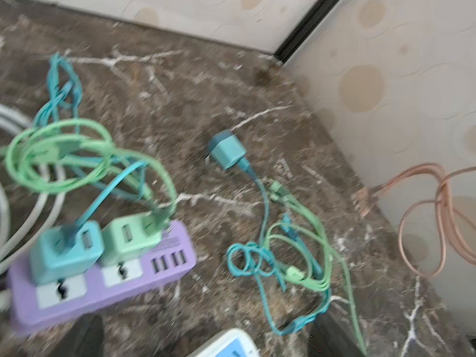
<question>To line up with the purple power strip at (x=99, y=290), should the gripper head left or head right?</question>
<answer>left</answer>
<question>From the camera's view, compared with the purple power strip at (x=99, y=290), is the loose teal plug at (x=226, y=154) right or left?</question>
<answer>right</answer>
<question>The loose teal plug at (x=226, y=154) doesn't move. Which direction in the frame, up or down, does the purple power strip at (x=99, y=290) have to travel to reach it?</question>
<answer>up</answer>
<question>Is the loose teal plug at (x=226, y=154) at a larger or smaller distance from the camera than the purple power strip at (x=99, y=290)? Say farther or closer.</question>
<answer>farther</answer>
